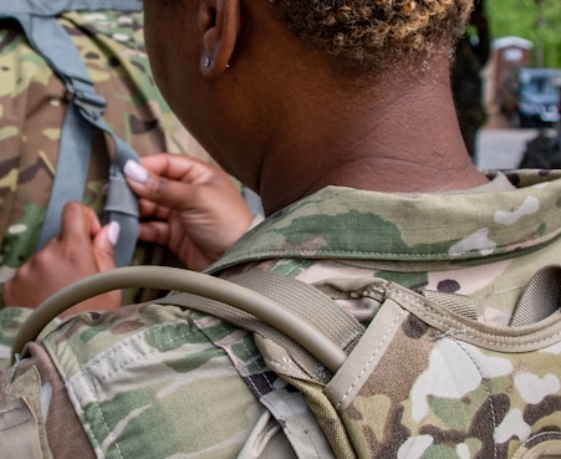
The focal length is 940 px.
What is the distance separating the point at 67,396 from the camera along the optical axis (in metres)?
0.94

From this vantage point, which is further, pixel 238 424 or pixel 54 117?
pixel 54 117

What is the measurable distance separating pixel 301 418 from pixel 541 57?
32.9 meters

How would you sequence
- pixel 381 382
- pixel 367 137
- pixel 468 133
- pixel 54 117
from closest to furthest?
pixel 381 382 < pixel 367 137 < pixel 54 117 < pixel 468 133

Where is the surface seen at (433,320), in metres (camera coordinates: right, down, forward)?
(0.16, 0.09, 0.96)

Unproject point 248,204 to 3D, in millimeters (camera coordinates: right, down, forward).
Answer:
(-65, -51, 1918)

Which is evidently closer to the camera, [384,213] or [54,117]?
[384,213]

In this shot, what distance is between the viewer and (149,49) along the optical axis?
1.20 m

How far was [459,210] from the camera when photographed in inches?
40.2

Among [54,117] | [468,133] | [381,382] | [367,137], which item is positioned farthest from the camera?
[468,133]

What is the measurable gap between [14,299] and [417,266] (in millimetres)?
854

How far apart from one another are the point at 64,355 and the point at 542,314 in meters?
0.52

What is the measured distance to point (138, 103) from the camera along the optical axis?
1850 mm

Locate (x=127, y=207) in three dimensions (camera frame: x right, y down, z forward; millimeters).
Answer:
(-273, -41, 1689)

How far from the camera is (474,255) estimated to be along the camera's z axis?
3.39ft

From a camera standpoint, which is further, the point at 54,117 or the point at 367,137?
the point at 54,117

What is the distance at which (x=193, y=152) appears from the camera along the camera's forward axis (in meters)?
1.90

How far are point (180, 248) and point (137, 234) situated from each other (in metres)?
0.12

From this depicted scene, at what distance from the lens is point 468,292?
3.37 feet

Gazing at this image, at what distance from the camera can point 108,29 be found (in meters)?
1.87

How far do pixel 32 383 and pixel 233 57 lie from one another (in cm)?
42

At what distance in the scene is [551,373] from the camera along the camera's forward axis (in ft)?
3.27

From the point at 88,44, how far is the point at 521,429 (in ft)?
3.99
